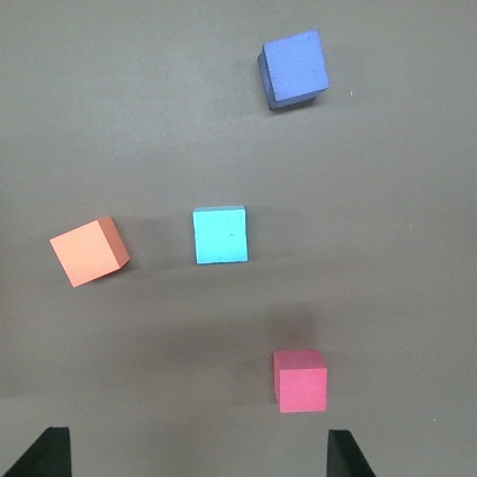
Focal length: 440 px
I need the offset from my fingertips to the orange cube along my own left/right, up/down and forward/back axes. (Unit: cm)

14.4 to the left / 5.9 up / 33.2 forward

